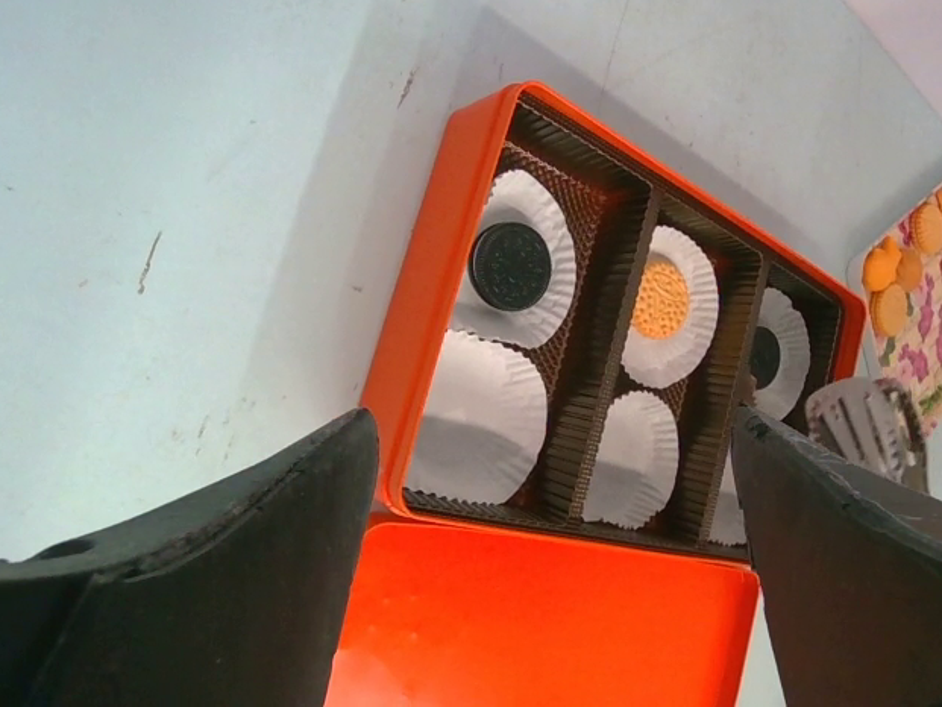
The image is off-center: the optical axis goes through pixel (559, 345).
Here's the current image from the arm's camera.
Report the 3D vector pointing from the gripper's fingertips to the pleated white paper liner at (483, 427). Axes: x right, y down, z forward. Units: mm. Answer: (-39, 26, 194)
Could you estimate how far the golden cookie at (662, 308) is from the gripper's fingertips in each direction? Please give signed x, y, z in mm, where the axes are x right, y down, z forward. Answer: (65, -40, 253)
